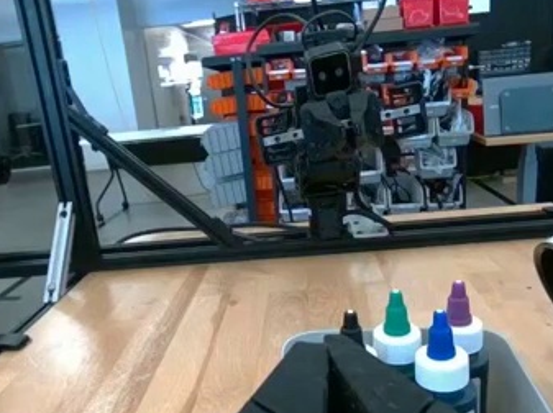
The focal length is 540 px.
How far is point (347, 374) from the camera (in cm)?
8.7
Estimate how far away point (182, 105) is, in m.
4.583
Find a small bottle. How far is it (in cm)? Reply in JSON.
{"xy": [442, 359], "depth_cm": 29.0}
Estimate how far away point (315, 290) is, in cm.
62.7
